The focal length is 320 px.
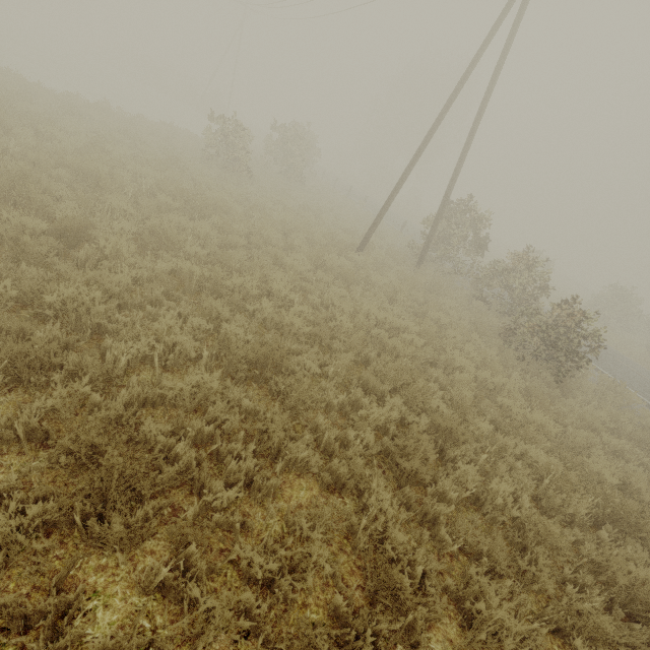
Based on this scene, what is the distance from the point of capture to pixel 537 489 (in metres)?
5.21

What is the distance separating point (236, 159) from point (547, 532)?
17.8 meters

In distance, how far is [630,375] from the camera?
46.3ft

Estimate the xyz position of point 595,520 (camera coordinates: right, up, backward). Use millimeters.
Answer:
(4600, -3323, -5523)

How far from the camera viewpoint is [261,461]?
373 centimetres

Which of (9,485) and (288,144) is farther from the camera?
(288,144)

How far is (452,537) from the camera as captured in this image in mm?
4016

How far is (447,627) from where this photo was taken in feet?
10.9

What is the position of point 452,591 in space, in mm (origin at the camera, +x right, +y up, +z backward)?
(1393, -2913, -3551)

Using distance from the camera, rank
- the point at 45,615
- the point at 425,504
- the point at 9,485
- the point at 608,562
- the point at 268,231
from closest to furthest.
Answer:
the point at 45,615, the point at 9,485, the point at 425,504, the point at 608,562, the point at 268,231

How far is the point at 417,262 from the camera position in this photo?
15219 millimetres

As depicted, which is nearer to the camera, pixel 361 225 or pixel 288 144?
pixel 361 225

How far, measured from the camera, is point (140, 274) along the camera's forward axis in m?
5.79

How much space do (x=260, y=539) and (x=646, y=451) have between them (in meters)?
10.5

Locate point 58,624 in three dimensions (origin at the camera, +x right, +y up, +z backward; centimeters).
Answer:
(-190, -213, -231)

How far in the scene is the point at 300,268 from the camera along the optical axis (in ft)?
28.0

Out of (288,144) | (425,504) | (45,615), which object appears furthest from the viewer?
(288,144)

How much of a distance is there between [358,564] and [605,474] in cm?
550

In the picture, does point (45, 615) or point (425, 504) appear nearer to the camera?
point (45, 615)
